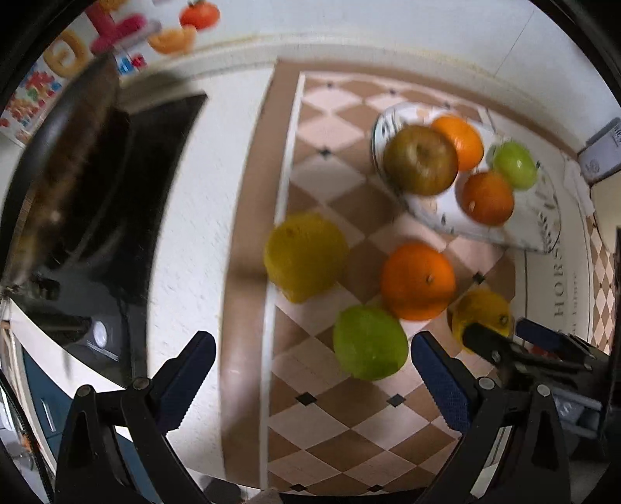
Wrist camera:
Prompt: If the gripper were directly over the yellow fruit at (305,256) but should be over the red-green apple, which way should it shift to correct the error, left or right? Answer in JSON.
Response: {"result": "right"}

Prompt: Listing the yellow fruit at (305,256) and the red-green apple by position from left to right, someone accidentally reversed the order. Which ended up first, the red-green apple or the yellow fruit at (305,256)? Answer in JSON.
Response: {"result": "the red-green apple"}

